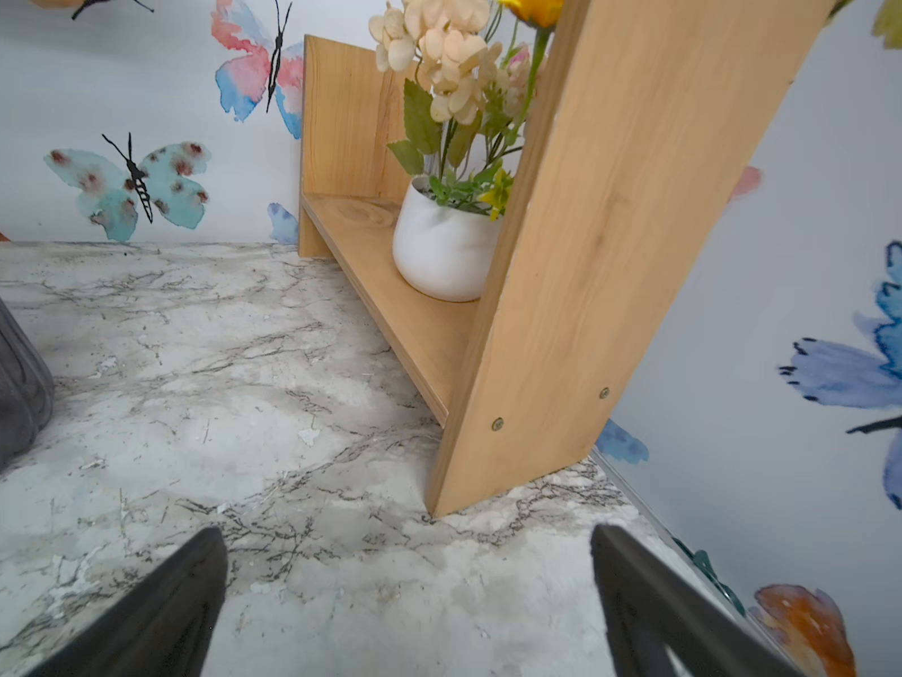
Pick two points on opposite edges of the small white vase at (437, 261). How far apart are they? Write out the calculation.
Physical span ≈ 6.6 cm
Endpoints: (427, 294), (455, 209)
Span in pixels = √((455 - 427)² + (294 - 209)²) = 89 px
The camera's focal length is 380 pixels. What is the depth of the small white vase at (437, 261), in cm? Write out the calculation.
Depth = focal length · physical span / span in pixels = 380 · 6.6 / 89 = 28.2 cm
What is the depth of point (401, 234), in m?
0.303
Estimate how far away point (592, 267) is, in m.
0.185
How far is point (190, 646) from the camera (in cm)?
8.3
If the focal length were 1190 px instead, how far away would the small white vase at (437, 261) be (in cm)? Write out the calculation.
Depth = focal length · physical span / span in pixels = 1190 · 6.6 / 89 = 88.2 cm
